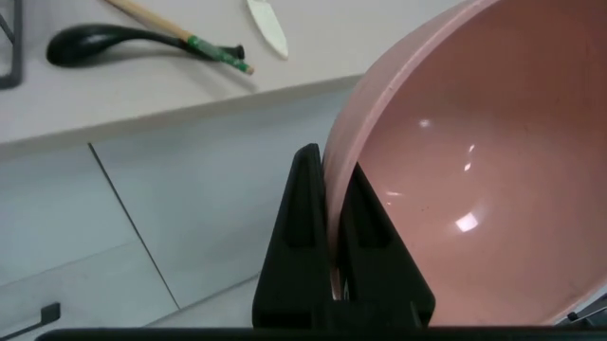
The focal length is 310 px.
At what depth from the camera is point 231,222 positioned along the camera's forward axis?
504 mm

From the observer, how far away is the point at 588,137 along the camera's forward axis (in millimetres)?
132

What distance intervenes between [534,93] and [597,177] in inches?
1.83

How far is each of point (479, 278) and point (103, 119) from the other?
27.1 cm

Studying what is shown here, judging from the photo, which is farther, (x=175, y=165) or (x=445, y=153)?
(x=175, y=165)

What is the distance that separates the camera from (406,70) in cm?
7.6

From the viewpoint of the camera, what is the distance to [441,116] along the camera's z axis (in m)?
0.140

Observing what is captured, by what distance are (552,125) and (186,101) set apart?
250 millimetres

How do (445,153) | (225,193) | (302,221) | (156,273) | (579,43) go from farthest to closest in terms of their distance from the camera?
(156,273)
(225,193)
(445,153)
(579,43)
(302,221)

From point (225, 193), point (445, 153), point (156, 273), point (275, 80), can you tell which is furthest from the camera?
point (156, 273)

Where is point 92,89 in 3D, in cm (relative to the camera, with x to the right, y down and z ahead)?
(-17.3, -7.1, 25.1)

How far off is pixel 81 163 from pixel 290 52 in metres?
0.230

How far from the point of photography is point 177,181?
1.154ft

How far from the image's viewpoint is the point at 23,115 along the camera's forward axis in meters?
0.225

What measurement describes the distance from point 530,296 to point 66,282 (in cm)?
51.1

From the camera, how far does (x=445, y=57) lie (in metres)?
0.118

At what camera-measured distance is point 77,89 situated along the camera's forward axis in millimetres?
248

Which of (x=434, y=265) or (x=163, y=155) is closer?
(x=434, y=265)

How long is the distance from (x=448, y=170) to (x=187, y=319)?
896mm

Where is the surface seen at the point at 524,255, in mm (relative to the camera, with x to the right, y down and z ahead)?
(108, 39, 148)

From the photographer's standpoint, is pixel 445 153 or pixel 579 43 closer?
pixel 579 43

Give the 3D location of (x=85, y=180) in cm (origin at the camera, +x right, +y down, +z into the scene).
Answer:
(-20.2, 0.4, 28.5)

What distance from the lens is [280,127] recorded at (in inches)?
14.27
